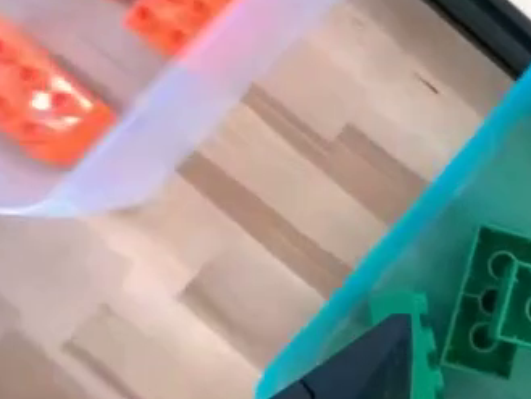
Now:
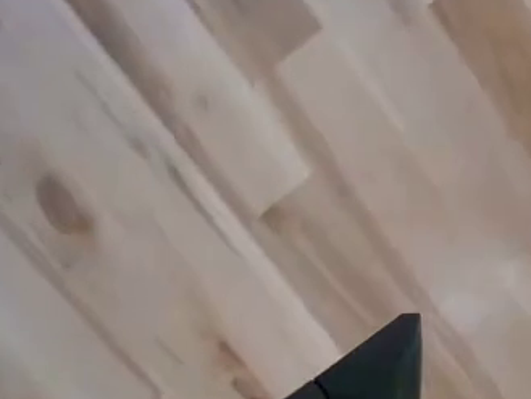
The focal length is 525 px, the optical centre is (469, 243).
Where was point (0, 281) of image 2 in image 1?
out of view
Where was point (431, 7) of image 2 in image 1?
out of view
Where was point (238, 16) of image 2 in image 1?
out of view
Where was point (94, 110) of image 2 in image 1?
out of view
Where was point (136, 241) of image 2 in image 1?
out of view
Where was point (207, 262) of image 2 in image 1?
out of view
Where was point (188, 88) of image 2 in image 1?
out of view
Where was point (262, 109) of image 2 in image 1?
out of view
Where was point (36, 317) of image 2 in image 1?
out of view
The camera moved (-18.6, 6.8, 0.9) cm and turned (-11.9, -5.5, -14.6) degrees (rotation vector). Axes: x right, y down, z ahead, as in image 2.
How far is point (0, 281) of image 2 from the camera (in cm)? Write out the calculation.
In image 1: out of view, so can't triangulate
Depth by eye ≈ 25.3 cm
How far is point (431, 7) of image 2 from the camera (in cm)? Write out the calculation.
In image 1: out of view, so can't triangulate
Depth by eye ≈ 23.6 cm
